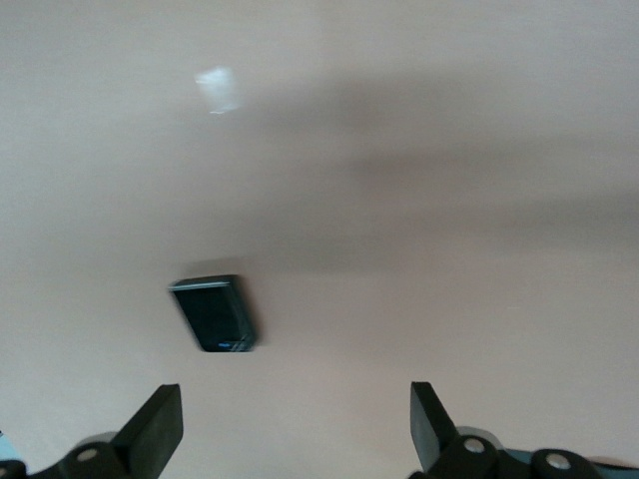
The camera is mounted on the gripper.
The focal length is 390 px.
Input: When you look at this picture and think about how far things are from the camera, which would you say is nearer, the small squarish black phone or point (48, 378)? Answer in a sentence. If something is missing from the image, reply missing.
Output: Looking at the small squarish black phone and point (48, 378), what sits nearer the lens is the small squarish black phone.
